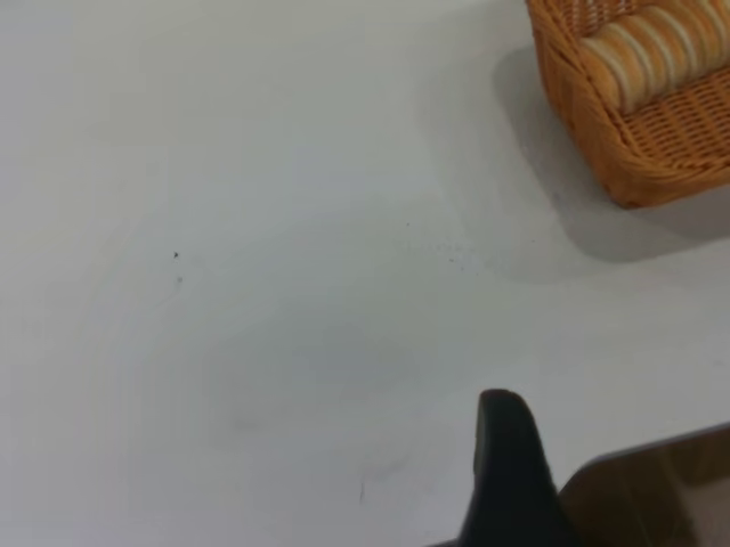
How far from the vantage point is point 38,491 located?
1.390 ft

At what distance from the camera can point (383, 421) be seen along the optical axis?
0.43 m

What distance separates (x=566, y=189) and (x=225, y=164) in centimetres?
25.1

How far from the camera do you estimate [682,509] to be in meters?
1.25

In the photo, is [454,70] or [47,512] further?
[454,70]

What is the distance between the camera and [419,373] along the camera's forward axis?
44.3 centimetres

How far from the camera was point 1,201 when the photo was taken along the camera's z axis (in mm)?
521

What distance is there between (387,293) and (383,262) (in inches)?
0.94

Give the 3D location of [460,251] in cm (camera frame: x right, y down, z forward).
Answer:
(6.1, -2.1, 48.2)

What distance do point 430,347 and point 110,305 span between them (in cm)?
21.9

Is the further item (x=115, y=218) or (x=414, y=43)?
(x=414, y=43)

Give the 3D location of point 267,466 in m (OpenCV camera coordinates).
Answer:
(-0.063, 0.112, 0.422)

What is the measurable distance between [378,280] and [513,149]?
5.78 inches

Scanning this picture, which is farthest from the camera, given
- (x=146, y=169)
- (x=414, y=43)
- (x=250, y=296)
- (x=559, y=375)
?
(x=414, y=43)

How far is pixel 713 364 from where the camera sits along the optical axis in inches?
17.18

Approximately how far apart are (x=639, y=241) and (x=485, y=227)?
10.3 centimetres

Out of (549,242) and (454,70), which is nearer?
(549,242)

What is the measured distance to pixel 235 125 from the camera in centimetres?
54.2

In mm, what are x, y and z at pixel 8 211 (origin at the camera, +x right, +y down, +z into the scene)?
(-266, -52, 517)

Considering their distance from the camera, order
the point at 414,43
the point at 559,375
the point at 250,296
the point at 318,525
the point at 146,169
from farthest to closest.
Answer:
the point at 414,43 → the point at 146,169 → the point at 250,296 → the point at 559,375 → the point at 318,525

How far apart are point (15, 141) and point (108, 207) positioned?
105mm

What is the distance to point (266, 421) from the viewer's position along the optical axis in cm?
43.4

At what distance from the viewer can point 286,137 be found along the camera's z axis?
535mm
